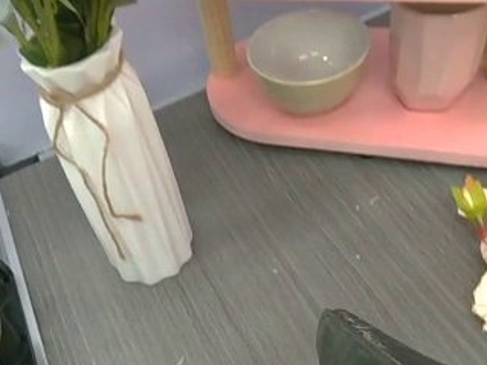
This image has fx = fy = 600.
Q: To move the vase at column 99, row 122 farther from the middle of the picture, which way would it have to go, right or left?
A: left
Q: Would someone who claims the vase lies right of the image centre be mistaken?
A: yes
